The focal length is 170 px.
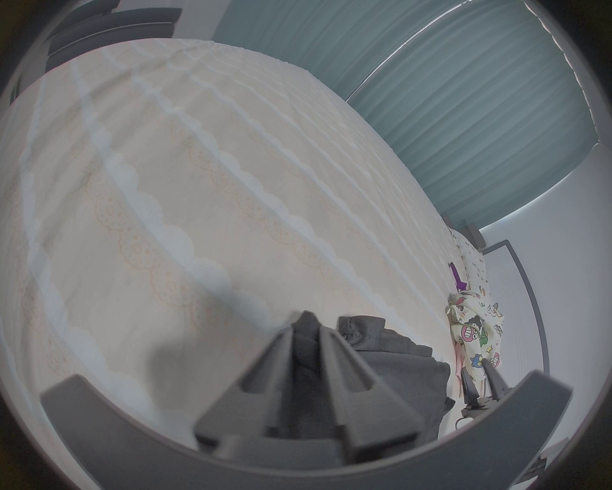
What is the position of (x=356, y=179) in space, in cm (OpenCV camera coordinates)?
(8.5, -10.7, 25.3)

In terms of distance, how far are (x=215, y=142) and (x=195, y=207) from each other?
74mm

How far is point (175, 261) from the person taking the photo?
0.248 ft

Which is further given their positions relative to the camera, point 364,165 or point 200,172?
point 364,165

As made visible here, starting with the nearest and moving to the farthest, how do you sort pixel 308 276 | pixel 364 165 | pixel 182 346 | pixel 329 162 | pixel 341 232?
pixel 182 346 < pixel 308 276 < pixel 341 232 < pixel 329 162 < pixel 364 165

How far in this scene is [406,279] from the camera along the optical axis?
0.221 m

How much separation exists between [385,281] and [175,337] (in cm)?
20.2

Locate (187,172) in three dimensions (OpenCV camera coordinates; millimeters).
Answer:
(-84, -52, 97)

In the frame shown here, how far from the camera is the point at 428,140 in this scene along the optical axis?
95.9 cm

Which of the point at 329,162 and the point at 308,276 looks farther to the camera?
the point at 329,162

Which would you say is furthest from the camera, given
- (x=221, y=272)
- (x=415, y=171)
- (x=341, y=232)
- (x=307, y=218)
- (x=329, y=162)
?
(x=415, y=171)

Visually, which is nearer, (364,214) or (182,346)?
(182,346)

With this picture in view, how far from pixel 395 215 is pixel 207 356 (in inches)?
13.55

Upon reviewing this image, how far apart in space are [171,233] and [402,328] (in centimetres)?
24.1

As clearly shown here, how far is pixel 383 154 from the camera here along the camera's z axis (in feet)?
1.816

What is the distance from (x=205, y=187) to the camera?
0.103 m

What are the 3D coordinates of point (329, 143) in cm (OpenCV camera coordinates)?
(4.4, -17.9, 26.0)

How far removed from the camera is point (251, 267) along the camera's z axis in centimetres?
10.1

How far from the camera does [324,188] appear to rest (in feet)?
0.609

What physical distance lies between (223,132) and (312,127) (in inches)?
7.16

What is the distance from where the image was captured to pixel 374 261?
18.6cm

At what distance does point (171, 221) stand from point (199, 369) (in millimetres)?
83

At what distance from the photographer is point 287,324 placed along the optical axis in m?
0.098
